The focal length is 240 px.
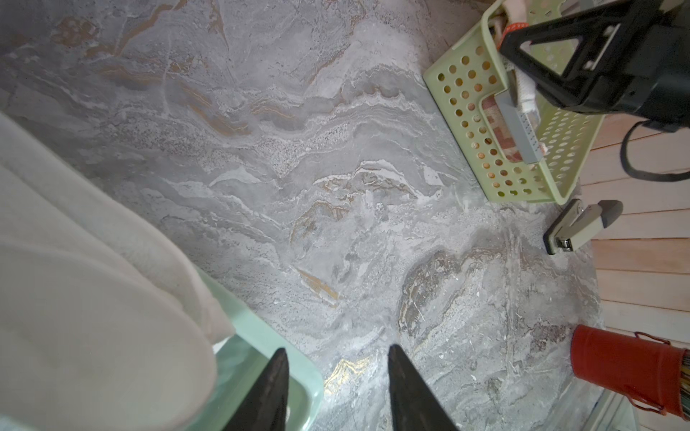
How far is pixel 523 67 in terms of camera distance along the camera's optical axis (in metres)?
0.219

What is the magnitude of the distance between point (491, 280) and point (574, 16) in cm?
27.4

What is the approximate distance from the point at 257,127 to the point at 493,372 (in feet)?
1.338

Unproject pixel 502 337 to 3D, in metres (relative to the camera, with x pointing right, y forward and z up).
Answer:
(0.234, 0.344, -0.154)

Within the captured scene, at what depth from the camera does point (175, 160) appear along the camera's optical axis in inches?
6.94

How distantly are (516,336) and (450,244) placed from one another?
19.1 centimetres

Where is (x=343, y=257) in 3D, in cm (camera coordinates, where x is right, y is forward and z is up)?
(0.5, 23.4, -3.3)

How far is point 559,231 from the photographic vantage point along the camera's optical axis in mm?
410

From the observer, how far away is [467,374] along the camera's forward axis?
306 mm

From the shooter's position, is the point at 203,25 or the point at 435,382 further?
the point at 435,382

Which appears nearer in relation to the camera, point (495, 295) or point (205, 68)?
point (205, 68)

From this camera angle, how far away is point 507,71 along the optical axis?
0.233 metres

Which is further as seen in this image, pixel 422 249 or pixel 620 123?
pixel 620 123

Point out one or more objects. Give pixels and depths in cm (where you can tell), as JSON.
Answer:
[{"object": "white towel", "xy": [93, 279]}, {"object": "grey stapler", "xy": [583, 223], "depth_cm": 40.2}]

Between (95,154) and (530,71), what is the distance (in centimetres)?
34.6

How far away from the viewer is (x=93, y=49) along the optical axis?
159 mm

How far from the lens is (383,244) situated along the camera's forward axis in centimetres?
25.7

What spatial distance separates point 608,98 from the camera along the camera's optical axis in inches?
7.27
